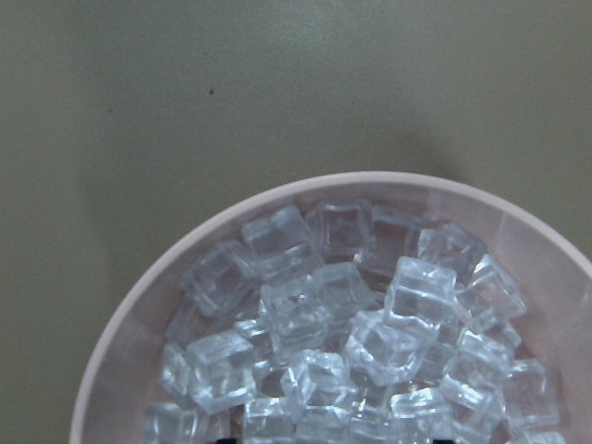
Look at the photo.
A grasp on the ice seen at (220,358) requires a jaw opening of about 2.4 centimetres.
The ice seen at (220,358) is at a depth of 17.6 centimetres.
